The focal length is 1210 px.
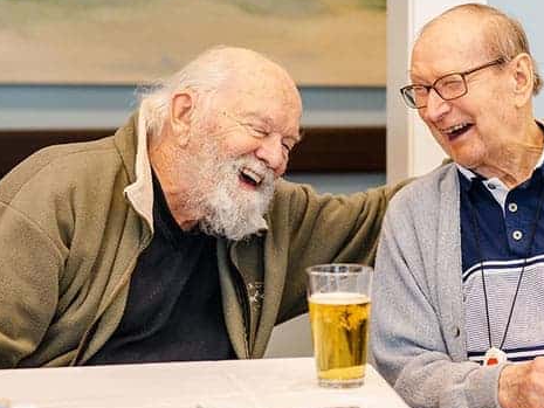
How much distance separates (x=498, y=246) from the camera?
2.22 meters

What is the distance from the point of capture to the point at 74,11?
3874 millimetres

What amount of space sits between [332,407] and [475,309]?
601 millimetres

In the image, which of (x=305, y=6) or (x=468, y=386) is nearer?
(x=468, y=386)

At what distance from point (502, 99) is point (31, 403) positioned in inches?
42.0

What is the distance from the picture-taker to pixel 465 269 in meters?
2.23

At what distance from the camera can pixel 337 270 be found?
1813mm

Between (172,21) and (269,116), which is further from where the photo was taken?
(172,21)

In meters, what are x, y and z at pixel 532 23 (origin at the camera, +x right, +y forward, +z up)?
(0.58, 2.68, 0.40)

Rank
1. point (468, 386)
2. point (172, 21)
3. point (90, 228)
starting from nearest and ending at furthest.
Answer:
1. point (468, 386)
2. point (90, 228)
3. point (172, 21)

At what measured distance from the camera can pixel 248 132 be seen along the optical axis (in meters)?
2.42

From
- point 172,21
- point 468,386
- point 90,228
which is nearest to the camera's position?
point 468,386

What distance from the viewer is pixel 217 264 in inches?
99.0

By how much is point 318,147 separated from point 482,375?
2.03 metres

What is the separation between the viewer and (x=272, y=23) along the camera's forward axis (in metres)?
4.01

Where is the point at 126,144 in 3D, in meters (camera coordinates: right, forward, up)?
(-0.30, 2.52, 0.12)

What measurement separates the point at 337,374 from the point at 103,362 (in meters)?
0.76

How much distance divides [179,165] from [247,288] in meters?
0.29

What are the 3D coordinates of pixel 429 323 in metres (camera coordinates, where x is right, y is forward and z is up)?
(0.29, 2.22, -0.22)

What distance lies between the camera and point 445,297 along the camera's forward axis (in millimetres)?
2205

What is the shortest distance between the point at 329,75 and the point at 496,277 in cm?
196

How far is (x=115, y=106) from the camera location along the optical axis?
13.0 feet

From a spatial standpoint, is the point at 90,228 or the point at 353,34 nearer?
the point at 90,228
